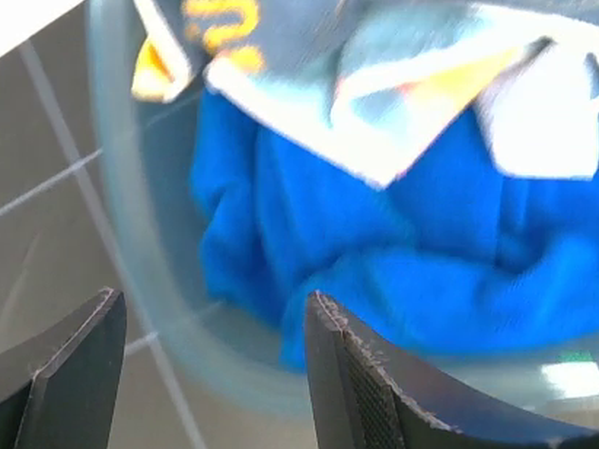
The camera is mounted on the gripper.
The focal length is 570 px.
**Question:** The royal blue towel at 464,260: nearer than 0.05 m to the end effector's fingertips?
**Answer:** no

